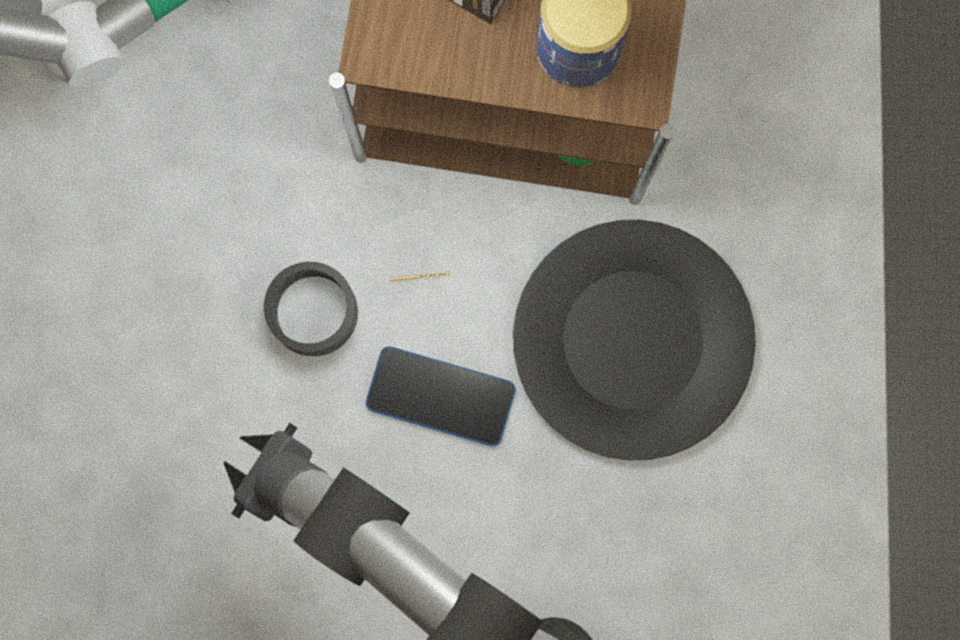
Is the distance from the camera to the can seen at x=581, y=39 greater than the distance to the plate seen at x=634, y=340? Write 1 for yes and 0 for no.
=> 0
Is the distance from the camera to pixel x=510, y=85 greater than the distance to the phone seen at x=440, y=396? Write 1 for yes and 0 for no.
=> 0
Is the distance from the camera to pixel x=786, y=609 greater than the distance to pixel x=622, y=121? Write 1 for yes and 0 for no.
=> 1
What is the distance between the camera and pixel x=631, y=170?
=> 5.5 feet.
Find the distance between pixel x=597, y=372 and the camera.
=> 5.4 feet.
please estimate depth for pixel x=793, y=331
=> 5.4 feet.
